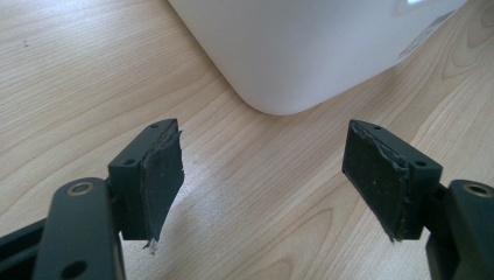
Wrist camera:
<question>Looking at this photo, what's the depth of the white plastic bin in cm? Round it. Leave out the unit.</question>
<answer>12</answer>
